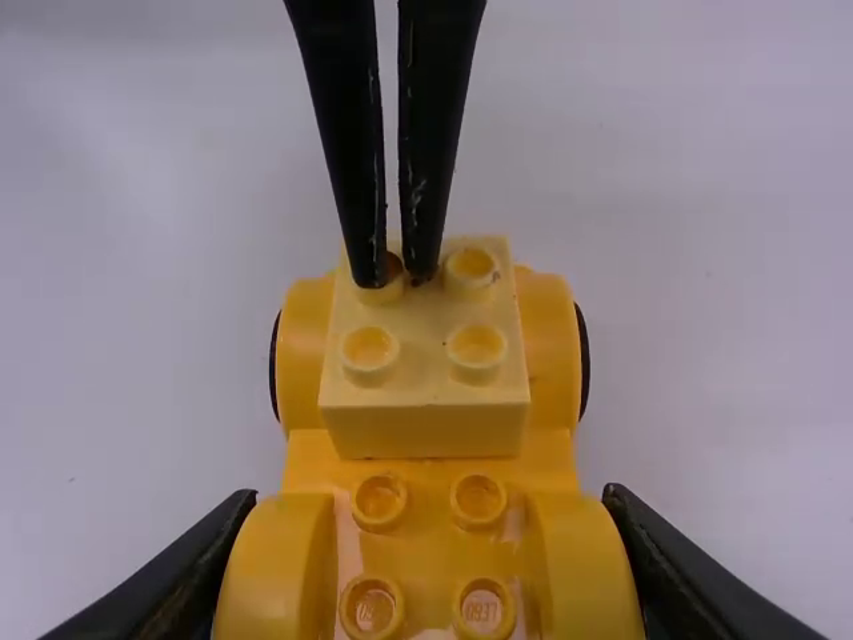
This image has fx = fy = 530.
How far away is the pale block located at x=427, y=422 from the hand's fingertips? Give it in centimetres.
About 2.4 centimetres.

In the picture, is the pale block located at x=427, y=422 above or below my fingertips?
Above.

